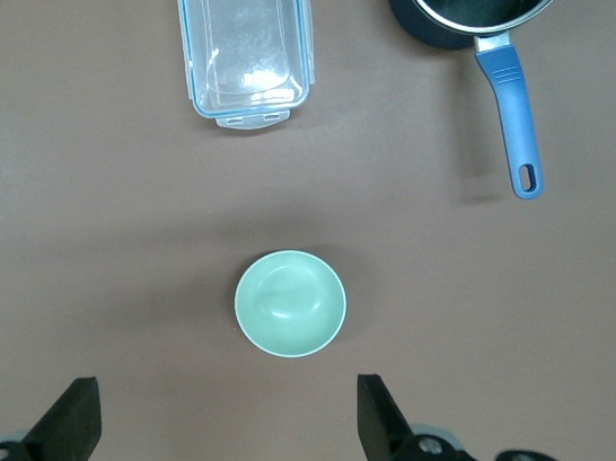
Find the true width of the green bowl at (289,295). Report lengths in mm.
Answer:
About 137 mm.
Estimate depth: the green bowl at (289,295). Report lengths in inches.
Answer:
Estimated at 22.7 in.
